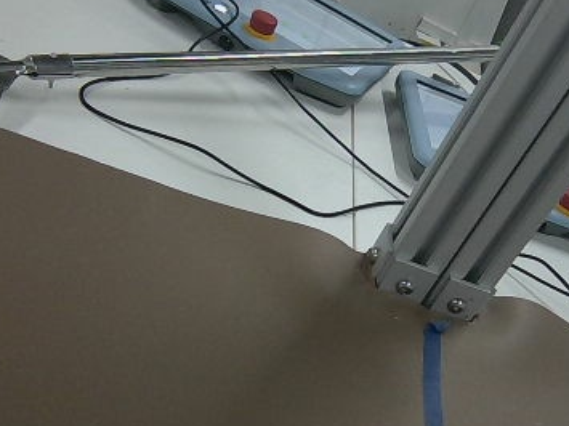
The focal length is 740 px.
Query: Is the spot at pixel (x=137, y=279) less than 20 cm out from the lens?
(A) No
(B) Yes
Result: (A) No
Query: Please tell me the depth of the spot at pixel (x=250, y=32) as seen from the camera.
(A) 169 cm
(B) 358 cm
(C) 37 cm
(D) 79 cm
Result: (D) 79 cm
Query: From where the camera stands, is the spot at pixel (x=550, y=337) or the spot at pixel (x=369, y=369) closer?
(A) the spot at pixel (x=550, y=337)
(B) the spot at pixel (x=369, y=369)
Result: (B) the spot at pixel (x=369, y=369)
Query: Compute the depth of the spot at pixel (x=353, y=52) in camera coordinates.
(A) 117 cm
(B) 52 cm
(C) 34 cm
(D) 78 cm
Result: (D) 78 cm
